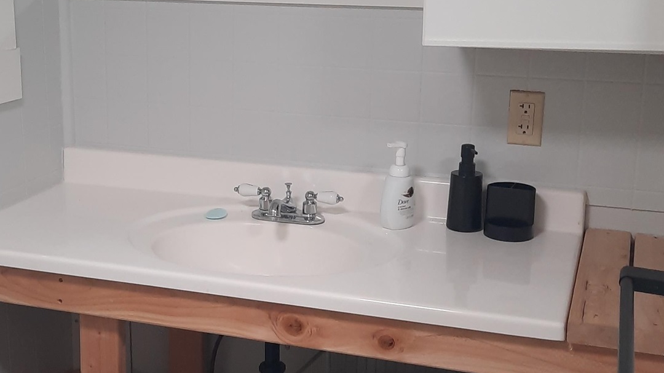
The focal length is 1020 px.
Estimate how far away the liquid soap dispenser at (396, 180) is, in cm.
219.3
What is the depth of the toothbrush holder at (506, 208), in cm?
211.9
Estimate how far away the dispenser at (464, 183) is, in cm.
216.7
